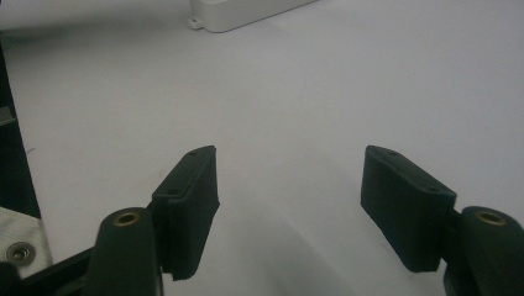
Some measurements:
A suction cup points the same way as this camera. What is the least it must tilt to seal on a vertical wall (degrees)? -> 49°
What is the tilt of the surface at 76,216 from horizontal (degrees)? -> 0°
